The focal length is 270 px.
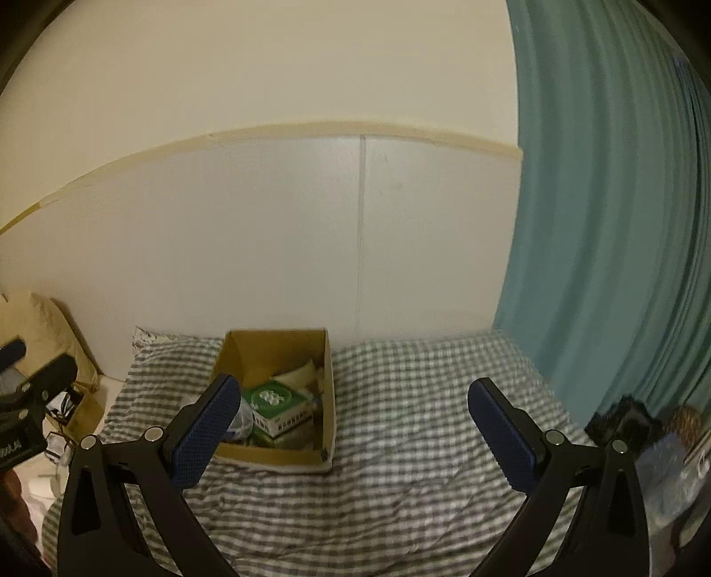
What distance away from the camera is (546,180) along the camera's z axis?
401 millimetres

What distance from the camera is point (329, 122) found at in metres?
0.372

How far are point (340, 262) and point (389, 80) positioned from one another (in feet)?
1.104

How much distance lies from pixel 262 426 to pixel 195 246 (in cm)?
33.6

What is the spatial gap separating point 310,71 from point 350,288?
0.397 meters

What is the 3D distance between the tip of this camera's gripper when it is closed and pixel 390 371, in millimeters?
373

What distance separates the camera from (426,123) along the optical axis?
0.384 m

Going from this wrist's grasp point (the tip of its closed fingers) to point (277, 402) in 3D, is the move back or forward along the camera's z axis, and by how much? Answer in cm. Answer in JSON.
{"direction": "forward", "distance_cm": 21.6}

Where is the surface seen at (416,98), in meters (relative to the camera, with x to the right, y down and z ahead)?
(0.099, -0.324, 0.362)

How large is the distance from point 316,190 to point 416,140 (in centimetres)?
18.9

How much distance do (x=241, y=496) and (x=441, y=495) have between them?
0.914 feet

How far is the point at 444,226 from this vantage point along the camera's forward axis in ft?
1.545

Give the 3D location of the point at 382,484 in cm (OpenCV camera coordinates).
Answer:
(3.7, 26.9, 31.0)

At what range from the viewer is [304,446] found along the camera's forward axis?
1.143ft

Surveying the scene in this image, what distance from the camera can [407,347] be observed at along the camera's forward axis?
530 mm

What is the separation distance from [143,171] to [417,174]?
1.664 feet

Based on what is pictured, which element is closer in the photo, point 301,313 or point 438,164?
point 438,164

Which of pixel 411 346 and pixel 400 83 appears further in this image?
pixel 411 346

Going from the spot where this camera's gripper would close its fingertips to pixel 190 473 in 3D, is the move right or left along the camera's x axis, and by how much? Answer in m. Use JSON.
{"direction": "left", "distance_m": 0.046}

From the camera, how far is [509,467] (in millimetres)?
58

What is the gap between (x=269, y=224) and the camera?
1.434 feet

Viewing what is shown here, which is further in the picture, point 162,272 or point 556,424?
point 162,272

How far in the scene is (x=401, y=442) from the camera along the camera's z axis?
370 mm

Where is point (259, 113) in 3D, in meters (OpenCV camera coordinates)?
(-0.157, -0.289, 0.350)

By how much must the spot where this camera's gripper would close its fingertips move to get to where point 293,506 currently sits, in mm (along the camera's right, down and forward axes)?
(-87, 252, 147)
